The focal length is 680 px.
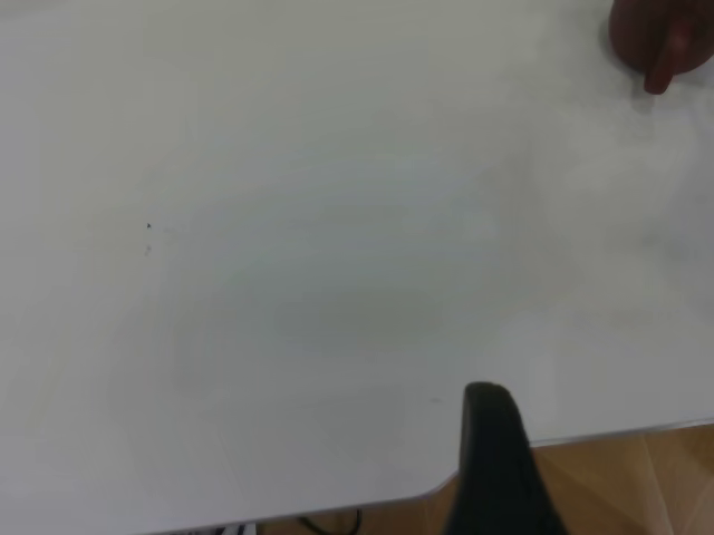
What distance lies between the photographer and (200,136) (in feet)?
1.954

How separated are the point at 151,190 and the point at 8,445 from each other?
224 millimetres

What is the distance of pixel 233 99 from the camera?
61.0cm

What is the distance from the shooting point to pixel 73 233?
1.844ft

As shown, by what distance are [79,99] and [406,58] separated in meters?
0.296

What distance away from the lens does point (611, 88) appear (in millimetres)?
591

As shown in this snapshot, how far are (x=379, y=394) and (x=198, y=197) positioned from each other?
226 mm

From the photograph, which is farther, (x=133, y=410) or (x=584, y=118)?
(x=584, y=118)

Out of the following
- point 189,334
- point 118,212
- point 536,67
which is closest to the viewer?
point 189,334

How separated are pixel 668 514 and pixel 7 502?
137.4 centimetres

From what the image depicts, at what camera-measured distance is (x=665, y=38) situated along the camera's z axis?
536 millimetres

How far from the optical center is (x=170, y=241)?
55.4 centimetres

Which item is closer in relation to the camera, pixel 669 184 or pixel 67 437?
pixel 67 437

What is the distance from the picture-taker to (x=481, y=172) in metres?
0.564

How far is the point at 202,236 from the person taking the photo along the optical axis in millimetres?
554

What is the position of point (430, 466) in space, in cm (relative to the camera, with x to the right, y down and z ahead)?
(4.5, 13.1, 46.9)

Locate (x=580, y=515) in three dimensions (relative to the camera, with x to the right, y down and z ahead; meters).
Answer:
(0.462, 0.514, 1.475)

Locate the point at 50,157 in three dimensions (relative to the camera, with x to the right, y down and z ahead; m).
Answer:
(-0.271, -0.102, 0.595)

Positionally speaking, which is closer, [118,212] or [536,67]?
[118,212]

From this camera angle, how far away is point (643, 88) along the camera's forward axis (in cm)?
58.9

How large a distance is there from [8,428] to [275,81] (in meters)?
0.355

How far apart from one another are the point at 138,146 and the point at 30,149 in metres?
0.095

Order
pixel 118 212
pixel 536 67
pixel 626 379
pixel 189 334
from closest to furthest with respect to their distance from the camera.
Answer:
pixel 626 379 → pixel 189 334 → pixel 118 212 → pixel 536 67
